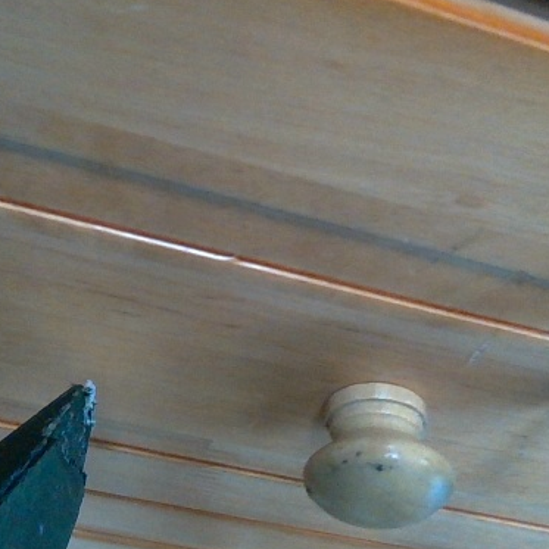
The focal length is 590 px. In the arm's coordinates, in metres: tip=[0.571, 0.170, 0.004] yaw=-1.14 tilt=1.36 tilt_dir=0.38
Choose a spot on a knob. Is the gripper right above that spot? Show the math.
Knob: at (379, 465)
Where the gripper would land: (319, 400)
Offset right in the picture ≈ 0.009 m
Offset up in the picture ≈ -0.011 m
Picture right, in the arm's axes = (cos(yaw), sin(yaw)) = (cos(-1.14), sin(-1.14)) = (0.418, -0.909)
Picture up, in the arm's axes = (-sin(yaw), cos(yaw)) = (0.909, 0.418)
Move = offset right × picture right + offset up × picture up = 0.009 × (0.418, -0.909) + (-0.011) × (0.909, 0.418) = (-0.006, -0.013) m
Goal = tip + move = (0.571, 0.170) + (-0.006, -0.013) = (0.565, 0.157) m
Length of the move = √((-0.006)² + (-0.013)²) = 0.014 m
Lined up (within 0.02 m)? 0.014 < 0.02, so yes
